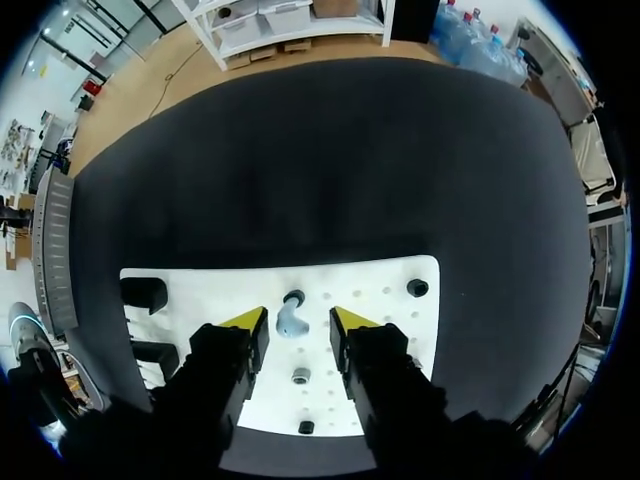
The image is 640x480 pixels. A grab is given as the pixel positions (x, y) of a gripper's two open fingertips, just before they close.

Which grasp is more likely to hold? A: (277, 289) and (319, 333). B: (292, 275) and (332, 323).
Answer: A

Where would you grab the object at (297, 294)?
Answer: [[273, 322], [322, 296]]

